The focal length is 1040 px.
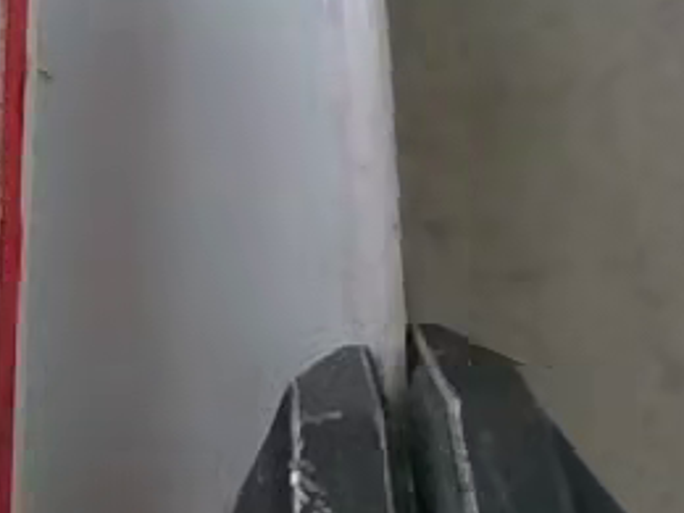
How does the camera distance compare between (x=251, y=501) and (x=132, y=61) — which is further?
(x=132, y=61)

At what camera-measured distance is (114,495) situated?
0.100 m

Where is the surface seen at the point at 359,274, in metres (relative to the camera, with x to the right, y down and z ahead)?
(0.002, 0.002, 0.122)

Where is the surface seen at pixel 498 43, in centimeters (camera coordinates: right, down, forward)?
(1.9, -2.6, 12.8)

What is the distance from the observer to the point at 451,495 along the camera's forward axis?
0.077 m

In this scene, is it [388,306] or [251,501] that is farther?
[388,306]

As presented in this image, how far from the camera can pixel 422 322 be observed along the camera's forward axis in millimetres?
111

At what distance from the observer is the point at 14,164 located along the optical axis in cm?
11.2

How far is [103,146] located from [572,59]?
57 mm

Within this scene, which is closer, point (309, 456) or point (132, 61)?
point (309, 456)

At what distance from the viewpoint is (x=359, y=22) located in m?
0.134

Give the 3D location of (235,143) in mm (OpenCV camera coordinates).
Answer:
(-13, -13, 123)

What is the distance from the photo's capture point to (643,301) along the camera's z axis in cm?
11.9

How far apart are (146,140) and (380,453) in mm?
52

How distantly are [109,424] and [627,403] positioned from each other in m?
0.055

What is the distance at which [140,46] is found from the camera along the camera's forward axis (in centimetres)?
12.4

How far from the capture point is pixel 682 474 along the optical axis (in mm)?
112

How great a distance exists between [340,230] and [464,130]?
0.73 inches

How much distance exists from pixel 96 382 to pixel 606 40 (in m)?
0.075

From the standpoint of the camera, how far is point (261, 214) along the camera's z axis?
121 mm

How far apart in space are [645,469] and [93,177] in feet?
0.222
